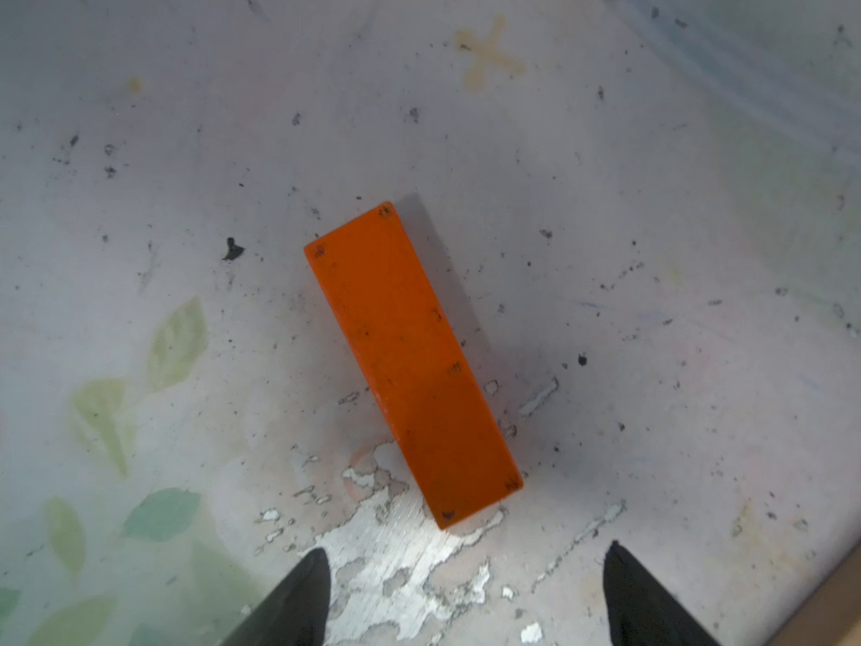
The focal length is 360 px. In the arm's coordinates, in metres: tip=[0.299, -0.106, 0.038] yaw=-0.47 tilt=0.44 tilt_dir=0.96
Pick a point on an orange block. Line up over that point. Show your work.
Orange block: pixel (366, 266)
Spot straight below the gripper: (463, 523)
Offset right in the image: about -0.027 m
Offset up in the image: about 0.071 m
Image right, in the arm's axes = (cos(yaw), sin(yaw)) = (cos(-0.47), sin(-0.47)) = (0.892, -0.453)
Image up, in the arm's axes = (-sin(yaw), cos(yaw)) = (0.453, 0.892)
Move = offset right * image right + offset up * image up = -0.027 * (0.892, -0.453) + 0.071 * (0.453, 0.892) = (0.008, 0.076) m
Goal = tip + move = (0.299, -0.106) + (0.008, 0.076) = (0.307, -0.030) m
Length of the move = sqrt(0.008^2 + 0.076^2) = 0.076 m
Already lined up (within 0.02 m)? 0.076 >= 0.02, so no
